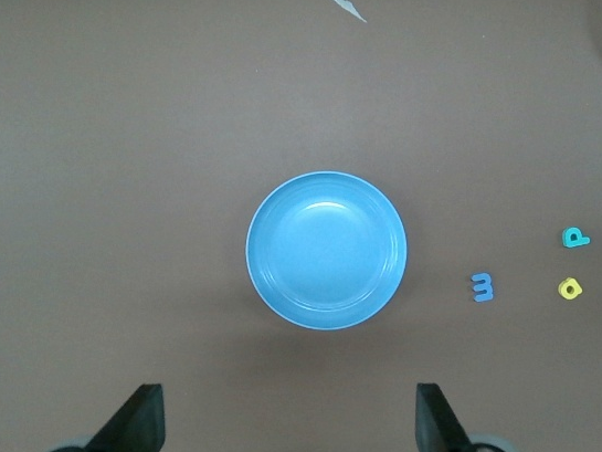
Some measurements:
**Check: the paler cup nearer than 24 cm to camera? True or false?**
The camera can't see the paler cup from here.

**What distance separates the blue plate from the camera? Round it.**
55 cm.

